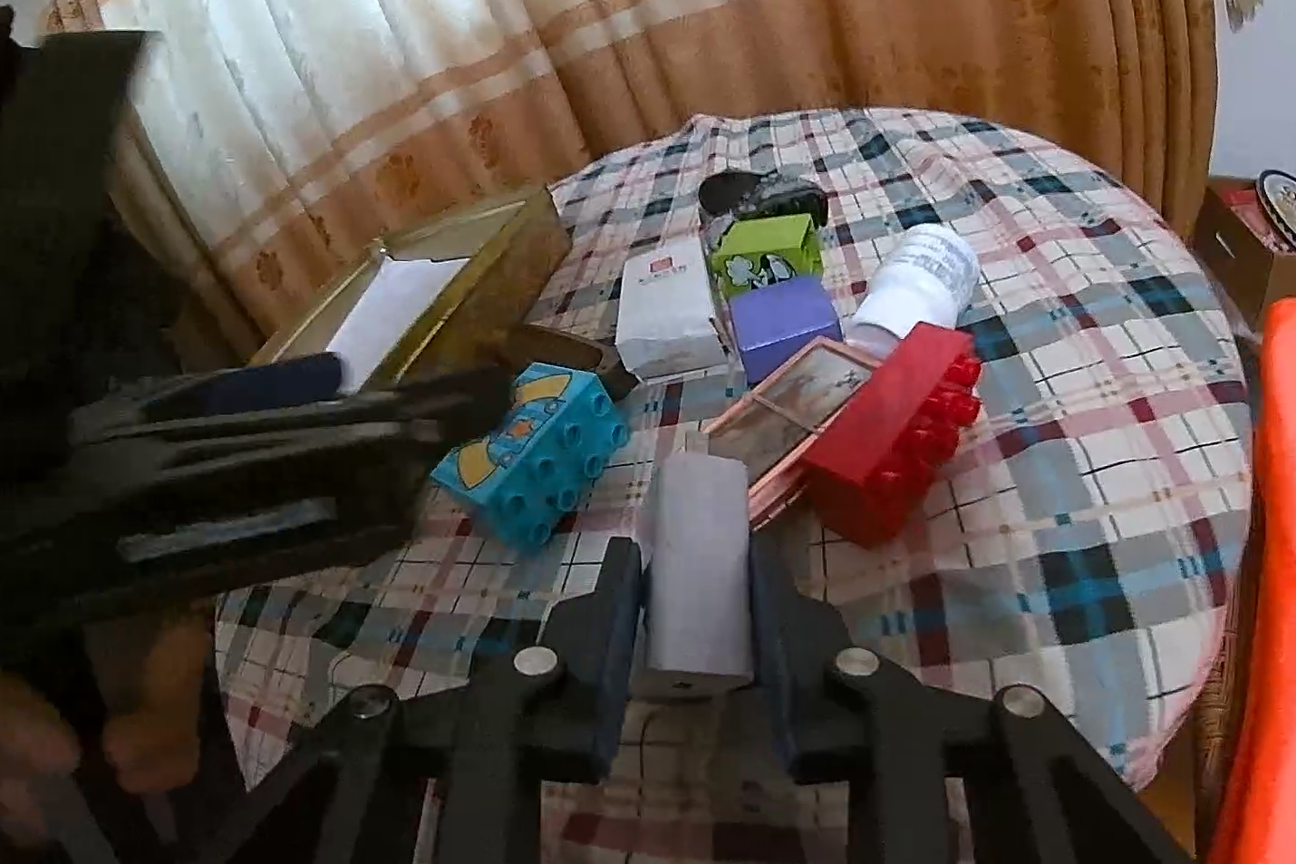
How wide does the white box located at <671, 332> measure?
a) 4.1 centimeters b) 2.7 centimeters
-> a
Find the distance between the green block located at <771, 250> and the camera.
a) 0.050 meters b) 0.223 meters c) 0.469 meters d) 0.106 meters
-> b
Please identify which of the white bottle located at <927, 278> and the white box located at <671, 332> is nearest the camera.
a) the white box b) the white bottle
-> b
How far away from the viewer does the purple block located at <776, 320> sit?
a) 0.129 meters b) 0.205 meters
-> b
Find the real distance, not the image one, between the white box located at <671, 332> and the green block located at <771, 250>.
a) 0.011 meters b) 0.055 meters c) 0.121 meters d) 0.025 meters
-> b
